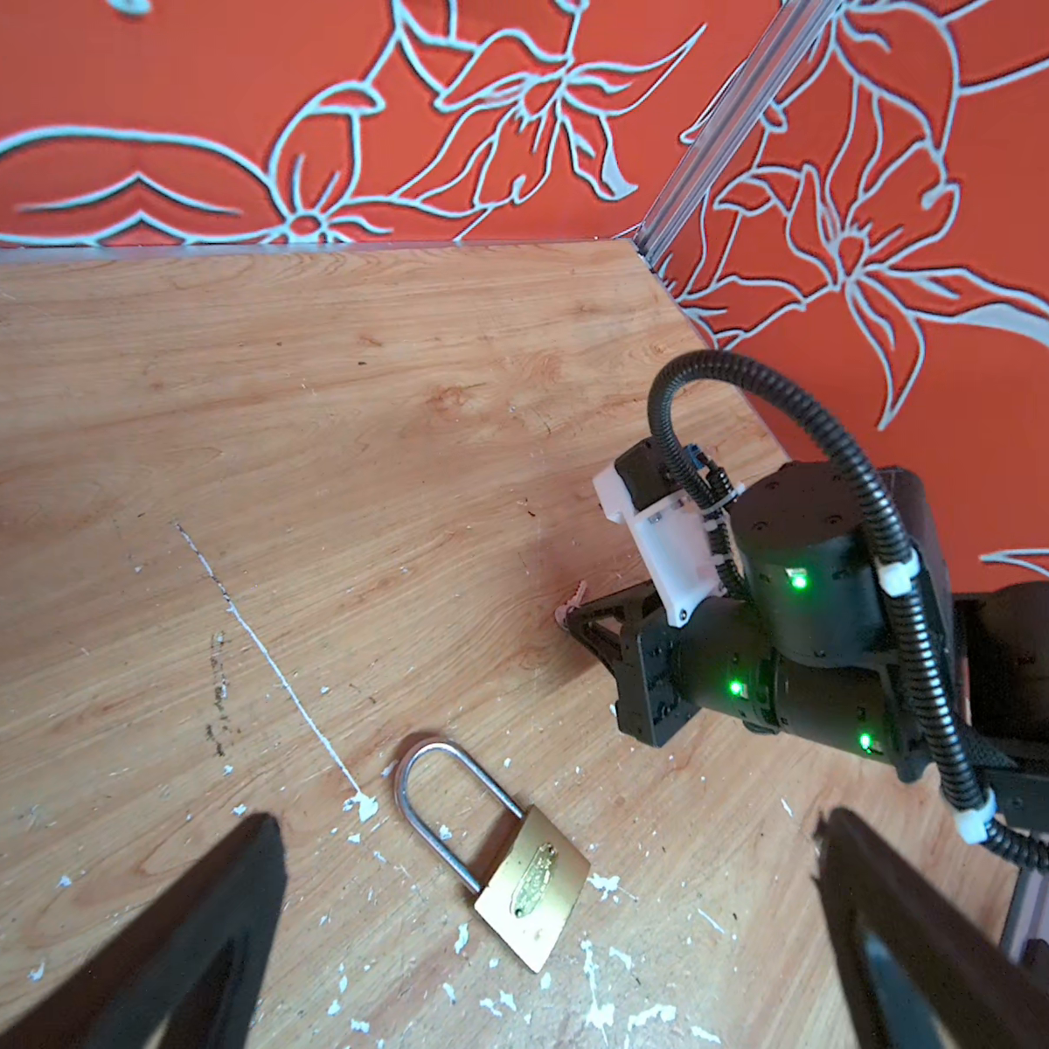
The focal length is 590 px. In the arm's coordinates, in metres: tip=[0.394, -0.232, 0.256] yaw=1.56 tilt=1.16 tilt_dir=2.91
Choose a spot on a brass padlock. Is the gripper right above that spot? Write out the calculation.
Brass padlock: at (531, 893)
Going straight down, the gripper lands at: (305, 930)
Gap right in the picture ≈ 0.108 m
Gap up in the picture ≈ 0.014 m
Picture right, in the arm's axes = (cos(yaw), sin(yaw)) = (cos(1.56), sin(1.56)) = (0.011, 1.000)
Picture up, in the arm's axes = (-sin(yaw), cos(yaw)) = (-1.000, 0.011)
Move = gap right × picture right + gap up × picture up = 0.108 × (0.011, 1.000) + 0.014 × (-1.000, 0.011) = (-0.013, 0.108) m
New position = tip + move = (0.394, -0.232) + (-0.013, 0.108) = (0.381, -0.124) m
Length of the move = √((-0.013)² + 0.108²) = 0.109 m
Lined up (within 0.02 m)? 0.109 ≥ 0.02, so no
